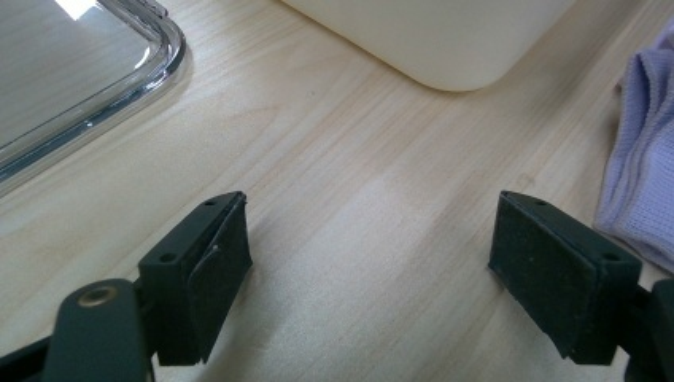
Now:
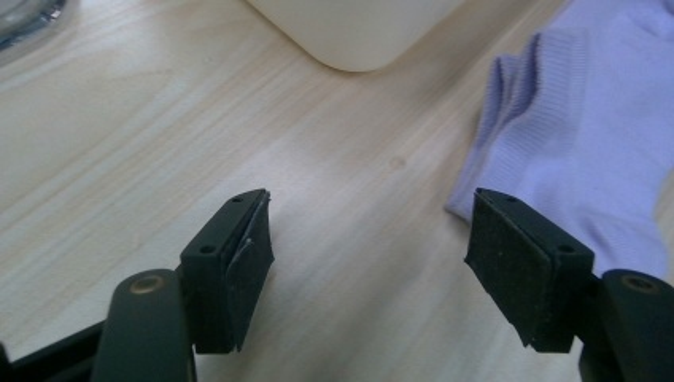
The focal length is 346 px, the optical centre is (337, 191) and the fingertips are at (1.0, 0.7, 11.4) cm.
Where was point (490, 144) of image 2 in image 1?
[644, 150]
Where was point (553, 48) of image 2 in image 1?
out of view
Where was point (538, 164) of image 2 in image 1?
out of view
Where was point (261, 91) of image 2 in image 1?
[367, 118]
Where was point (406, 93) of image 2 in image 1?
[518, 109]
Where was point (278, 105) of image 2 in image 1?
[387, 131]
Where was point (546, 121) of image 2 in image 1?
out of view
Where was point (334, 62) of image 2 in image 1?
[438, 83]
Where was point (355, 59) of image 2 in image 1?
[461, 76]
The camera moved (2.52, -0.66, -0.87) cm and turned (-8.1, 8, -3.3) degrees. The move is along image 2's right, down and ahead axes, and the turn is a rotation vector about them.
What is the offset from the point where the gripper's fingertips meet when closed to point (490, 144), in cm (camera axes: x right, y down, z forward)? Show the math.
Match in image 1: (644, 150)
Lens distortion: small
Without the rotation = (644, 150) rotated by (8.1, -8, 3.3) degrees = (575, 121)
Parallax in x = 575 - 490 = 85 px
Pixels from centre = 575 - 337 = 238 px
Depth = (focal length · move right - pixels from centre · move ahead) / parallax = (346 · 2.52 - 238 · (-0.87)) / 85 = (871.92 - (-207.06)) / 85 = 1078.98 / 85 = 12.7 cm
Right of the camera = (x - centre x) · depth / focal length = (490 - 337) · 12.7 / 346 = 5.6 cm
Down from the camera = (y - centre y) · depth / focal length = (144 - 191) · 12.7 / 346 = -1.7 cm
From the fingertips = (right, down, depth) - fingertips = (5.6, -1.7, 12.7) - (1.0, 0.7, 11.4) = (4.6, -2.4, 1.3) cm
Between the fingers? no
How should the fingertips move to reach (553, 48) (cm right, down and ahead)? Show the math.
Match in image 1: out of view, so can't triangulate
Depth by eye ≈ 12.0 cm
Right of the camera = (x - centre x) · depth / focal length = (553 - 337) · 12.0 / 346 = 7.5 cm
Down from the camera = (y - centre y) · depth / focal length = (48 - 191) · 12.0 / 346 = -5.0 cm
From the fingertips = (right, down, depth) - fingertips = (7.5, -5.0, 12.0) - (1.0, 0.7, 11.4) = (6.5, -5.7, 0.6) cm
Between the fingers? no
